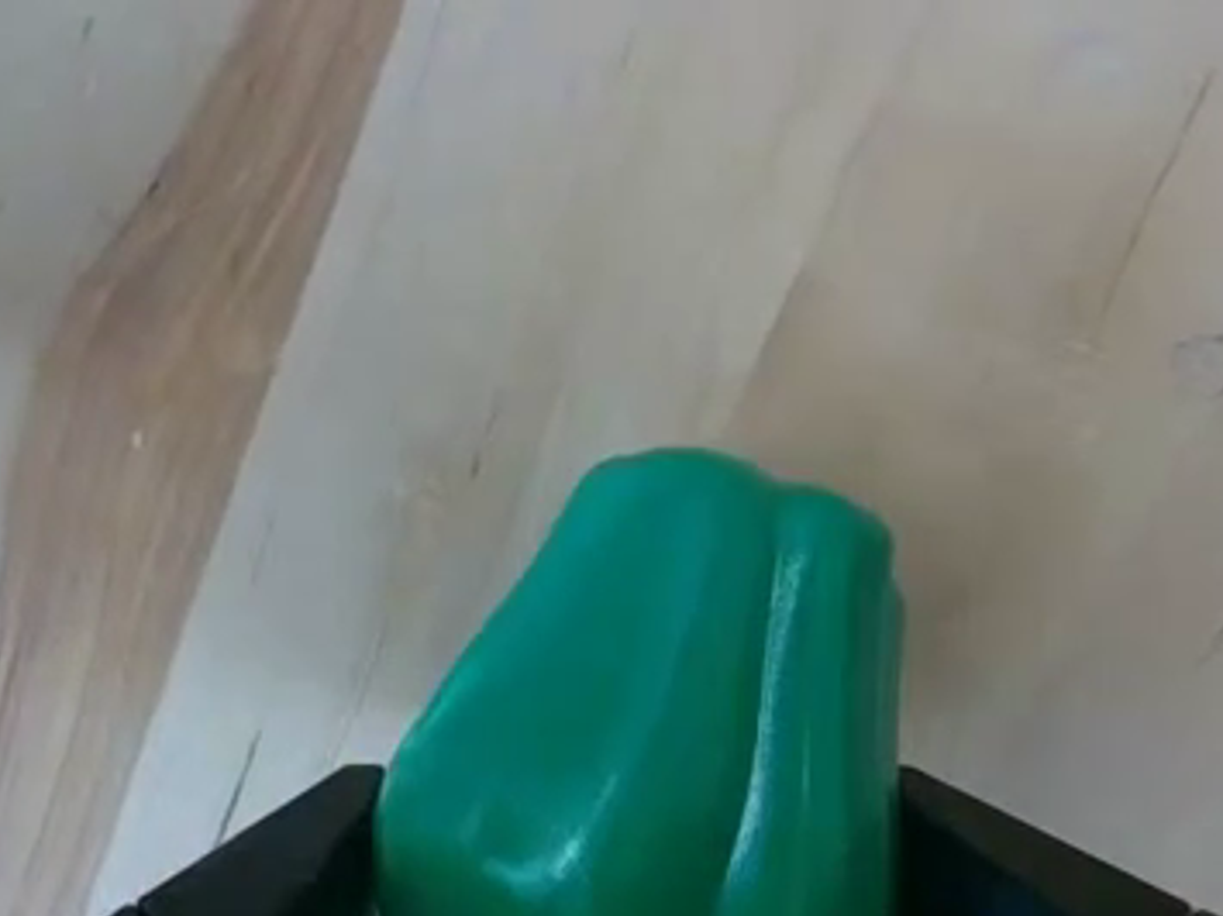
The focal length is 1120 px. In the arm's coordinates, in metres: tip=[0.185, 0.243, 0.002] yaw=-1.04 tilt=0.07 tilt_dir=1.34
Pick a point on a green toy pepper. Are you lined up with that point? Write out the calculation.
Green toy pepper: at (649, 790)
Where the gripper would land: (649, 824)
Offset right in the picture ≈ -0.001 m
Offset up in the picture ≈ 0.011 m
Picture right, in the arm's axes = (cos(yaw), sin(yaw)) = (cos(-1.04), sin(-1.04)) = (0.506, -0.862)
Picture up, in the arm's axes = (-sin(yaw), cos(yaw)) = (0.862, 0.506)
Move = offset right * picture right + offset up * picture up = -0.001 * (0.506, -0.862) + 0.011 * (0.862, 0.506) = (0.009, 0.006) m
Goal = tip + move = (0.185, 0.243) + (0.009, 0.006) = (0.194, 0.249) m
Length of the move = sqrt(0.009^2 + 0.006^2) = 0.011 m
Lined up (within 0.02 m)? 0.011 < 0.02, so yes
